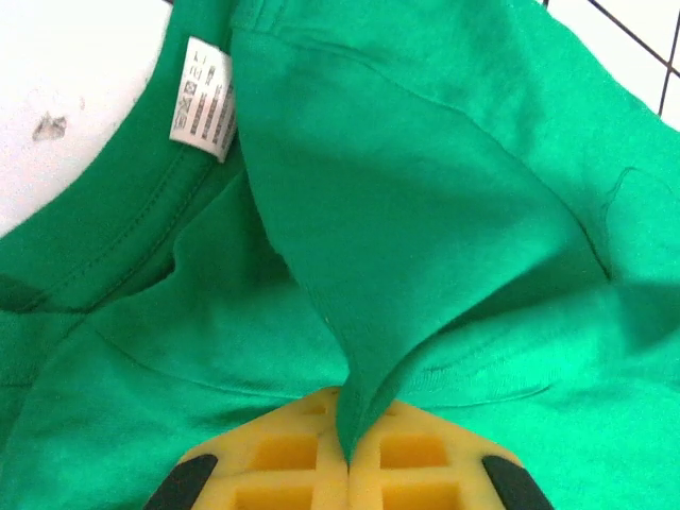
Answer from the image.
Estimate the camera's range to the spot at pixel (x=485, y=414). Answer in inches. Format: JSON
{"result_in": 7.0}

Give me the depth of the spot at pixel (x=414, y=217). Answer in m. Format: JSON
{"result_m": 0.157}

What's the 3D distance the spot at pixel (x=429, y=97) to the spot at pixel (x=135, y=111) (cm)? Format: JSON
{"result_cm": 11.1}

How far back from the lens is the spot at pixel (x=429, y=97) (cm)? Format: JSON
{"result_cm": 17.1}

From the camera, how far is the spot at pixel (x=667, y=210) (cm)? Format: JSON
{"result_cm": 23.4}

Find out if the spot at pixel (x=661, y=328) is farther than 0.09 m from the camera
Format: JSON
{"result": true}

